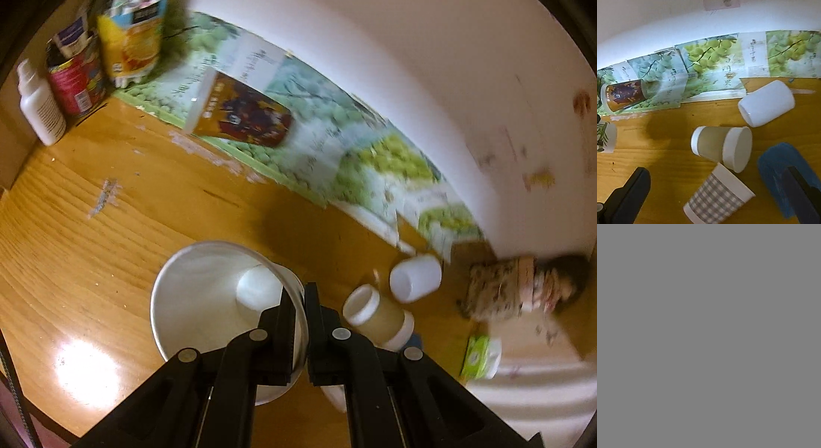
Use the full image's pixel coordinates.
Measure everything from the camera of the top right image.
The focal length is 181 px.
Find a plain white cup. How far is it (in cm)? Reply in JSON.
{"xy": [767, 103], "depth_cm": 30.7}
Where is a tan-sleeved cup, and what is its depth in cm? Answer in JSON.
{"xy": [721, 146], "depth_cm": 26.3}
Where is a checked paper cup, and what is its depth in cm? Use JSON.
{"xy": [718, 197], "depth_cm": 21.6}
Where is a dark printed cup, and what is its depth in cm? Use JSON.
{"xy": [625, 94], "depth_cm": 39.8}
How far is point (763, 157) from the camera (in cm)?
25.0
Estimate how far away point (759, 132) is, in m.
0.33
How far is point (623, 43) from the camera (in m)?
0.40
